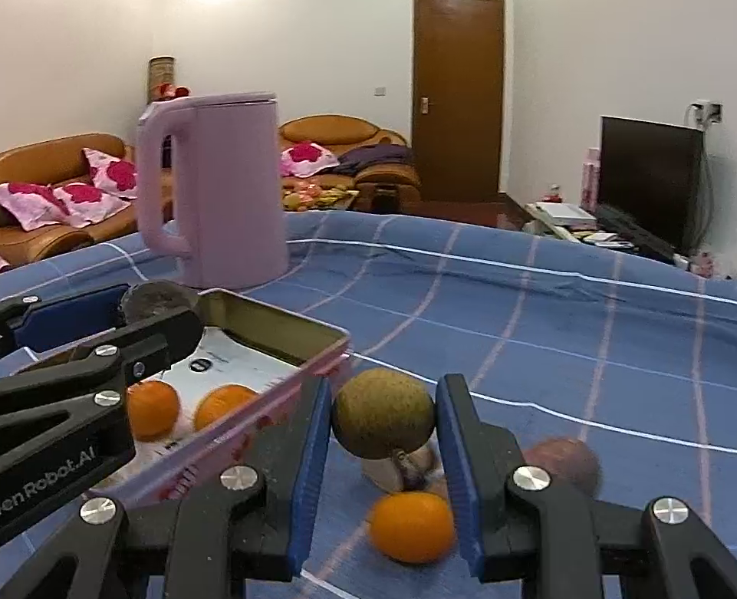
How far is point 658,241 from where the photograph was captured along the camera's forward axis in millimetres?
1511

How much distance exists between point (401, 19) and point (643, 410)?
443.4 cm

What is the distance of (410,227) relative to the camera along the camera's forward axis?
1.742ft

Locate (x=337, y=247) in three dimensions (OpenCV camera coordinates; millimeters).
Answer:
(-38, -62, 563)

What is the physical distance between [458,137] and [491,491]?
4.549 meters

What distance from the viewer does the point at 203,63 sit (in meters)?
3.986

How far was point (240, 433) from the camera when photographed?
0.236m

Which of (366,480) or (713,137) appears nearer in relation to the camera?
(366,480)

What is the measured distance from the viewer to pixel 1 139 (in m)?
2.223

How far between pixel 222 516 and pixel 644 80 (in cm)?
235.0

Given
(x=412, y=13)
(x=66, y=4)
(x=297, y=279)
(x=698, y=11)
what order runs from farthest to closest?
(x=412, y=13)
(x=66, y=4)
(x=698, y=11)
(x=297, y=279)

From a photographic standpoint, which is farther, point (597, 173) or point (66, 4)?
point (66, 4)

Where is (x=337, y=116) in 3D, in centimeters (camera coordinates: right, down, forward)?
(-29.3, -166.7, 407.1)

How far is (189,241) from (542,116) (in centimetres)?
342.9

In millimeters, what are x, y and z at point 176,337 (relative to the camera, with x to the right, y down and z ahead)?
(-70, 15, 163)

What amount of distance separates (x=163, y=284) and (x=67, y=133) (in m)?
3.739

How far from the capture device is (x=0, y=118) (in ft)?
7.135

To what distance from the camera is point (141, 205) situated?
43.2 cm

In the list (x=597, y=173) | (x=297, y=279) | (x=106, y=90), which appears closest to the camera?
(x=297, y=279)

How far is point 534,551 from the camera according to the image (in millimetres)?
64

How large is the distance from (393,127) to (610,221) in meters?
2.775

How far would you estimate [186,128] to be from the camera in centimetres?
43.8

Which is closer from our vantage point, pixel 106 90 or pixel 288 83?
pixel 106 90
